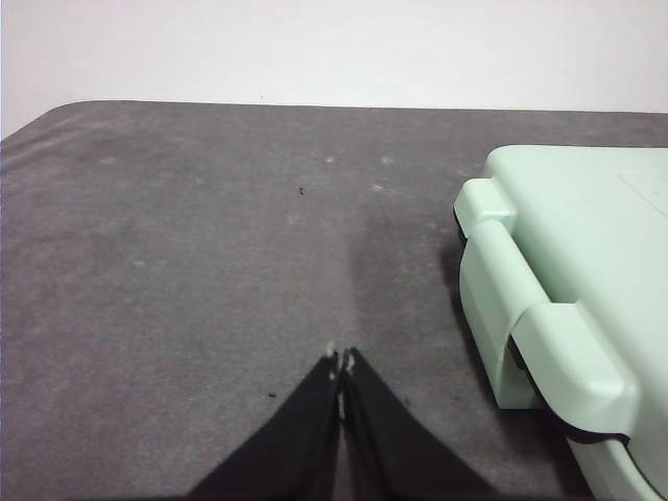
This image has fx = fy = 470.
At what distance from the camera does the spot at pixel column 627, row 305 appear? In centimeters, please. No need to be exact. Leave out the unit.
19
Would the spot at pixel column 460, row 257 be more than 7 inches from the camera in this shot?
yes
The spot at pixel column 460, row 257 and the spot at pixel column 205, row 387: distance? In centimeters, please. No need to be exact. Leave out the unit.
21
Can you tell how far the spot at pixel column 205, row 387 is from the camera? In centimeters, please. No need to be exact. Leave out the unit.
26
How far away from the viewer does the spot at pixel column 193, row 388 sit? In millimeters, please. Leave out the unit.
256
